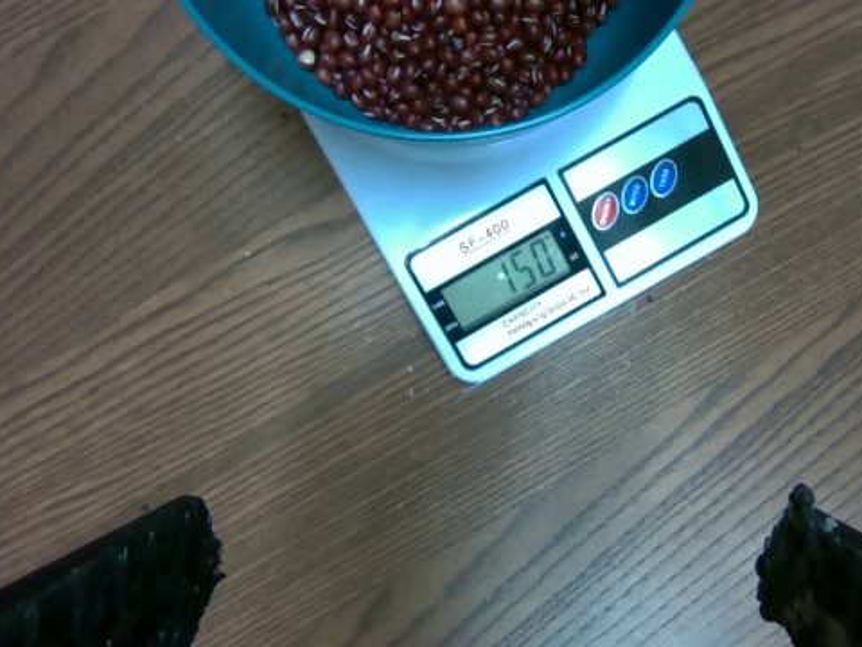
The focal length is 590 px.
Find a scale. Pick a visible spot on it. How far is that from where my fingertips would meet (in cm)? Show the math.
Where the fingertips would meet: at (497, 532), depth ~ 9.5 cm
Scale: at (530, 225), depth ~ 24.2 cm
Ahead = object depth - fingertip depth = 24.2 - 9.5 = 14.7 cm
Right of the fingertips ~ 1.2 cm
Down from the fingertips ~ -7.5 cm
Distance = sqrt(ahead**2 + right**2 + down**2) = sqrt(14.7**2 + 1.2**2 + (-7.5)**2) = 16.5 cm
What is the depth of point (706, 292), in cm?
26.6
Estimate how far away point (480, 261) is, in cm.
24.1
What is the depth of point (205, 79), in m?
0.253
